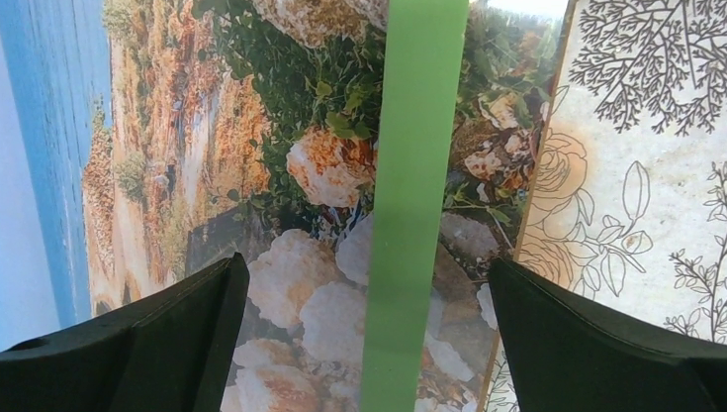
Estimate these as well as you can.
Tell me if the surface at (645, 88) is farther away than the surface at (277, 212).
a. No b. Yes
a.
Tell me if the surface at (215, 192) is farther away than the flowered tablecloth at (686, 165).
a. No b. Yes
b.
Tell me if the surface at (294, 40) is farther away than the surface at (33, 237).
a. Yes b. No
b.
how far between the surface at (570, 163) and the flowered tablecloth at (686, 165)
a. 5.4 centimetres b. 3.6 centimetres
b.
Could you estimate how far the surface at (570, 163) is from the camera?
a. 78.7 centimetres b. 14.3 centimetres c. 25.2 centimetres d. 44.5 centimetres
b.
what is distance of the surface at (681, 1) to the camera
a. 7.0 centimetres b. 12.2 centimetres
b.
Judging from the image, how far is the surface at (645, 88) from the surface at (277, 212)?
a. 25.2 centimetres b. 91.8 centimetres c. 48.1 centimetres d. 13.2 centimetres
d.
how far away is the surface at (33, 237) from the surface at (294, 40)
a. 136.8 centimetres b. 15.7 centimetres c. 66.5 centimetres d. 32.3 centimetres
b.
